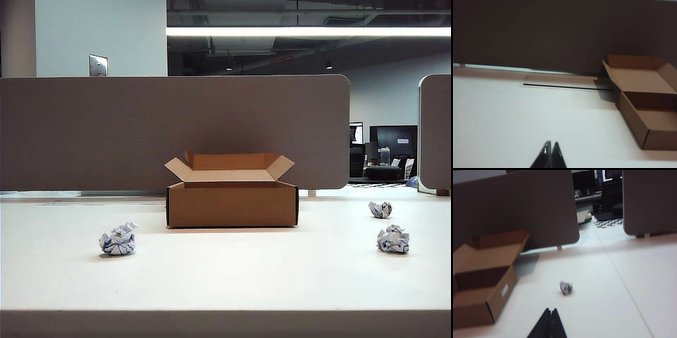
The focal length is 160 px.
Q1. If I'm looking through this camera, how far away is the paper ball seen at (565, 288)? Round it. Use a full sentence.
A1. Seen from the camera, the paper ball seen at (565, 288) lies at a depth of 43 cm.

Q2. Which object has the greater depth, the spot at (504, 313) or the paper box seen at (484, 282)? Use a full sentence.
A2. Out of the spot at (504, 313) and the paper box seen at (484, 282), the one further from the camera is the paper box seen at (484, 282).

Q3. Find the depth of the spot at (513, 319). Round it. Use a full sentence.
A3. The camera sees the spot at (513, 319) at a depth of 38 cm.

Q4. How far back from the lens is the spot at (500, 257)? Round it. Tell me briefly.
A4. The spot at (500, 257) sits 58 cm from the camera.

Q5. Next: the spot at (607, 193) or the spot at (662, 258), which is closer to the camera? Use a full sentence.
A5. In the comparison between the spot at (607, 193) and the spot at (662, 258), the closer to the camera is the spot at (662, 258).

